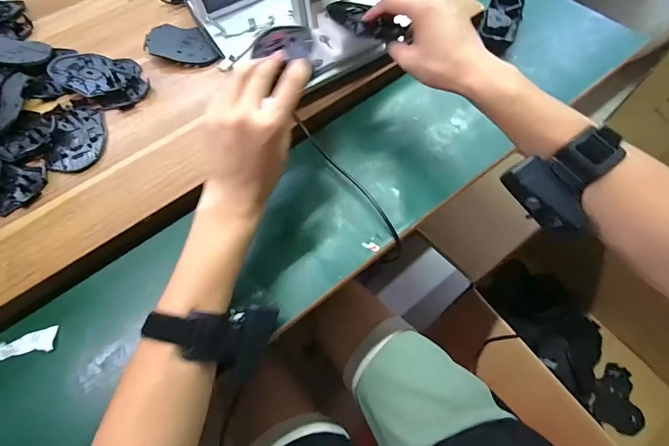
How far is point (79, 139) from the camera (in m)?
0.46
